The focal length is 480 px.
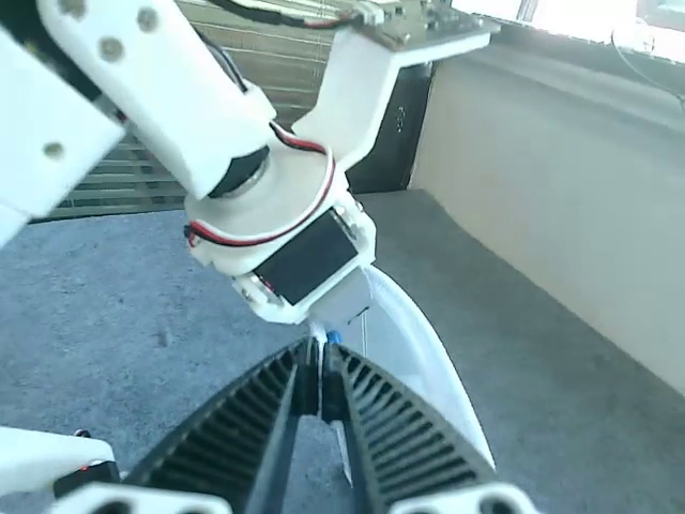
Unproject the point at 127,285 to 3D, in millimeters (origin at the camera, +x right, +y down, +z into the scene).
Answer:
(-240, 29, 511)

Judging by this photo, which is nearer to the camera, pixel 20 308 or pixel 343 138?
pixel 343 138

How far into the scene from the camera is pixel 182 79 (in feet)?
0.384

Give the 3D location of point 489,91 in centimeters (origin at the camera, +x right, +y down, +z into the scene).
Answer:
(18.6, -22.9, 66.7)

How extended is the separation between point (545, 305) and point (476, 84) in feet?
1.065

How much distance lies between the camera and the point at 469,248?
0.693 m

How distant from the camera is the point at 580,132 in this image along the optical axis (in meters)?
0.555

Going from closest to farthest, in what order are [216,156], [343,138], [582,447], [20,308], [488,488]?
[488,488] < [216,156] < [343,138] < [582,447] < [20,308]

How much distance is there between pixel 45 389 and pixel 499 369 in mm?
400

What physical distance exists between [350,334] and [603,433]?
312 millimetres

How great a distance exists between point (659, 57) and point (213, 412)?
1.669 ft

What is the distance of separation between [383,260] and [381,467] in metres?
0.549

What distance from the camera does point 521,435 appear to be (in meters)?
0.413

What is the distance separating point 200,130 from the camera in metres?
0.125

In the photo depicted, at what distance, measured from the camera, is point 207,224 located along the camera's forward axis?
0.145 metres

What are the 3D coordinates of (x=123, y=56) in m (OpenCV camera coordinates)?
(-0.052, -0.045, 0.109)

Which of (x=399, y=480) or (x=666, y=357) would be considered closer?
(x=399, y=480)

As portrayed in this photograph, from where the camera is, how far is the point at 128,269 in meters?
0.534

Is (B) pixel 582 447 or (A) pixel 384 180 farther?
(A) pixel 384 180

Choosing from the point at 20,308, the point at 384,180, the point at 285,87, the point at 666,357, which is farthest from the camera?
the point at 384,180

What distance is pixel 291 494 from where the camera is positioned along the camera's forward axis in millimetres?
338

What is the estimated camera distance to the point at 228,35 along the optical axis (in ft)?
2.094

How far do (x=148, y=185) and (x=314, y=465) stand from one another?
482 millimetres
